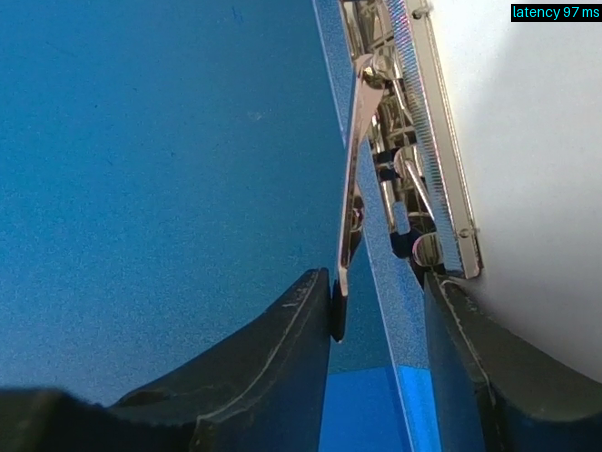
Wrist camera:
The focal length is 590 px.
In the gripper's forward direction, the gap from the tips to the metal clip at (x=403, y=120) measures 20 millimeters.
